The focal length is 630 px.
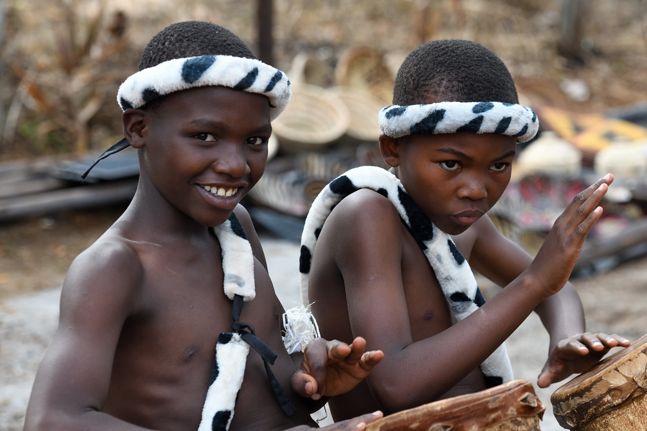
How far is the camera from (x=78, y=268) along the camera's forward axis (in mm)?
1350

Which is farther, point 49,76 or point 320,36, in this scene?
point 320,36

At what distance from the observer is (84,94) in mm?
8133

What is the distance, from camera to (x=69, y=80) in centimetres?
766

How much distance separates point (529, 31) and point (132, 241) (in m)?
14.3

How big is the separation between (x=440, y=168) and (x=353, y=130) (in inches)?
248

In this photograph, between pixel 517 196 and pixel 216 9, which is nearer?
pixel 517 196

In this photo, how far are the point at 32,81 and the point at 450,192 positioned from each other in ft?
23.8

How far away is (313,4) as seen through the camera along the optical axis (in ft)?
41.5

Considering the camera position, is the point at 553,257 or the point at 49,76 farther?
the point at 49,76

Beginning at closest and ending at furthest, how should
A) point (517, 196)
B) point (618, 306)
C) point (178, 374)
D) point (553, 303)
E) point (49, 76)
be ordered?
1. point (178, 374)
2. point (553, 303)
3. point (618, 306)
4. point (517, 196)
5. point (49, 76)

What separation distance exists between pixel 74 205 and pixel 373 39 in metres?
7.85

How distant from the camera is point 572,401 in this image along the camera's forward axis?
1.68 m

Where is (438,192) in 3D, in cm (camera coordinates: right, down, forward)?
(32, -7, 179)

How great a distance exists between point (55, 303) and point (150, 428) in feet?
10.9

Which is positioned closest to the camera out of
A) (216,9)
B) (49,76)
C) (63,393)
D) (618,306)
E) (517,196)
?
(63,393)

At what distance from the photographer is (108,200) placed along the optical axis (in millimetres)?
6332

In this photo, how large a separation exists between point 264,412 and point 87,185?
17.6 ft

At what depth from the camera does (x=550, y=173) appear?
699cm

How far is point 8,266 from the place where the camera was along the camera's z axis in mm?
5289

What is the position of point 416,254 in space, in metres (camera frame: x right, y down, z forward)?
(0.28, 0.12, 1.88)

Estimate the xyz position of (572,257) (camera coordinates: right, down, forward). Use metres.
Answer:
(0.64, 0.11, 1.63)

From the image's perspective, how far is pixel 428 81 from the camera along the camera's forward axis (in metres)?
1.80
